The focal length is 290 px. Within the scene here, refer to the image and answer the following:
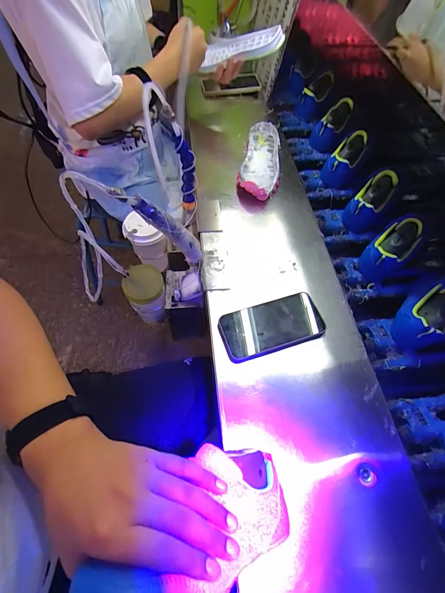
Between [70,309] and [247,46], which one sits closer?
[247,46]

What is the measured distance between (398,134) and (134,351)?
3.980 ft

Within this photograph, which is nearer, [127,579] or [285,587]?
[127,579]

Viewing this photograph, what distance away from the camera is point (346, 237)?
0.66 metres

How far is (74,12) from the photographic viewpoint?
470mm

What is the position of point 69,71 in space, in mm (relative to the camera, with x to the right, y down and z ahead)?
(-276, -405, 530)

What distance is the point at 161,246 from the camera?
62.6 cm

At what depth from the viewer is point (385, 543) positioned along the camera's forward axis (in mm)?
382

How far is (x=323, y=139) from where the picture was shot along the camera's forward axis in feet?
2.57

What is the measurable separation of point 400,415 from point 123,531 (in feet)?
1.40

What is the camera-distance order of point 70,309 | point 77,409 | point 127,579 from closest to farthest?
point 127,579
point 77,409
point 70,309

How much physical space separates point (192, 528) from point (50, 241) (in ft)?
5.33

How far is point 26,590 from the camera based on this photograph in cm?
28.5

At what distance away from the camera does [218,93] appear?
858 mm

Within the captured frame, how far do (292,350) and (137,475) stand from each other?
0.30 metres

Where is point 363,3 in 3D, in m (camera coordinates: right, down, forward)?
(0.422, -0.878, 0.881)

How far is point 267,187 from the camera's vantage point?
633 mm

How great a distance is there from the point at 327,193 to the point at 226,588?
28.92 inches

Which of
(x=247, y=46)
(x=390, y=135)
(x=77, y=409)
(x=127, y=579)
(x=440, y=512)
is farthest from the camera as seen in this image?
(x=390, y=135)

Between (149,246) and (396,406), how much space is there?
1.735ft

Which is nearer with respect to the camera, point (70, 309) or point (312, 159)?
point (312, 159)

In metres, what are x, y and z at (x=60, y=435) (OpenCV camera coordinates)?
(-0.148, 0.127, 0.269)

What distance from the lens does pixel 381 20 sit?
940 millimetres
